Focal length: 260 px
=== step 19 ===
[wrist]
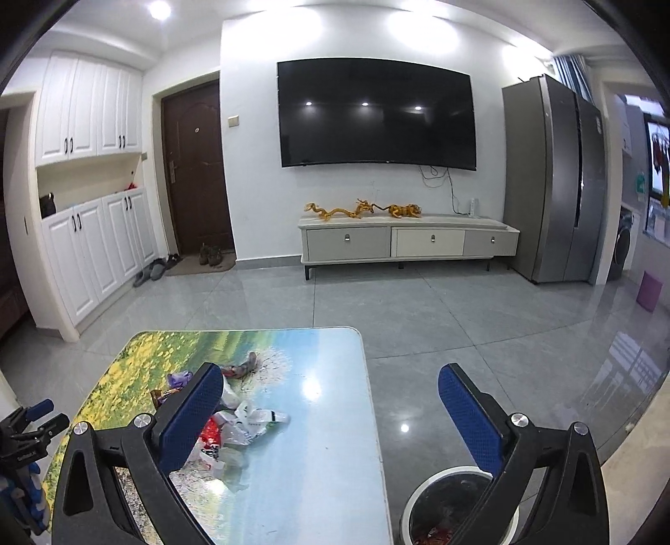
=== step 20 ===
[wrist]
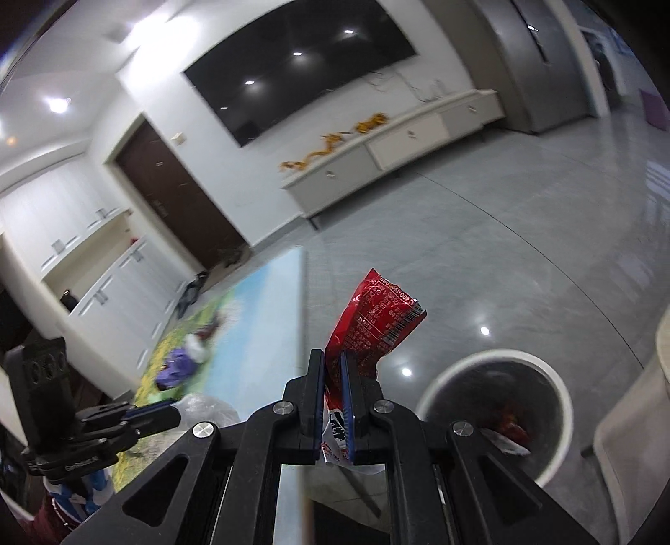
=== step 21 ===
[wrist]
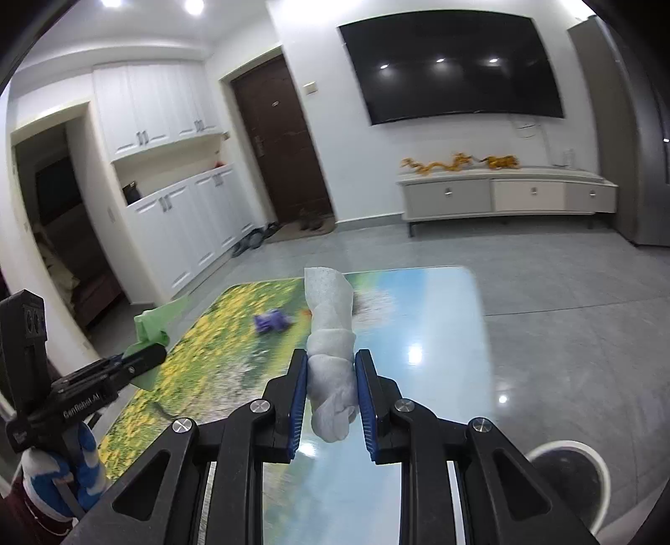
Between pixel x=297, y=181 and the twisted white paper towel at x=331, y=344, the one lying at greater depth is pixel x=297, y=181.
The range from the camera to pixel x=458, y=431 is 7.0 centimetres.
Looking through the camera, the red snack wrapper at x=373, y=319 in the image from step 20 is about 12.0 centimetres away.
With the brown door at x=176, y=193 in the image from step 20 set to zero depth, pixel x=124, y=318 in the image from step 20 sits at -64.6 centimetres.
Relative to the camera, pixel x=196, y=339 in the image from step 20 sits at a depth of 43.9 centimetres.
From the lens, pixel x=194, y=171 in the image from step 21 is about 224.0 centimetres away.
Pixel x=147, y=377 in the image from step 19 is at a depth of 41.3 centimetres.
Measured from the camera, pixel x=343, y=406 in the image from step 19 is 36.6 centimetres away.
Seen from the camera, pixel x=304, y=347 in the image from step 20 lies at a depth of 30.9 centimetres.
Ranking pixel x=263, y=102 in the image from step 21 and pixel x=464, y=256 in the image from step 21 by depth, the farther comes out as pixel x=263, y=102 in the image from step 21.
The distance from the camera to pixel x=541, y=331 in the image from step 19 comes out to 115.9 centimetres.
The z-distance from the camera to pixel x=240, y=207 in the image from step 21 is 265.1 centimetres.
